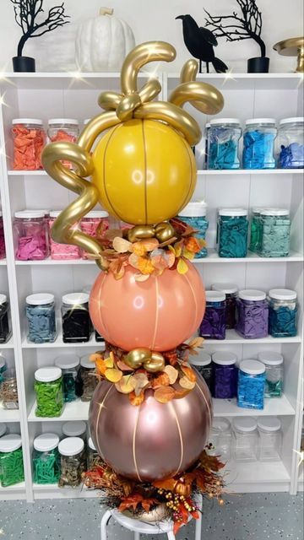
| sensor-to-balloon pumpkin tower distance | 7.8 ft |
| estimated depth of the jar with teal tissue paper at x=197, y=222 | 10.7 ft |
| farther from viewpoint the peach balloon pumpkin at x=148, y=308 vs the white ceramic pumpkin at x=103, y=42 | the white ceramic pumpkin |
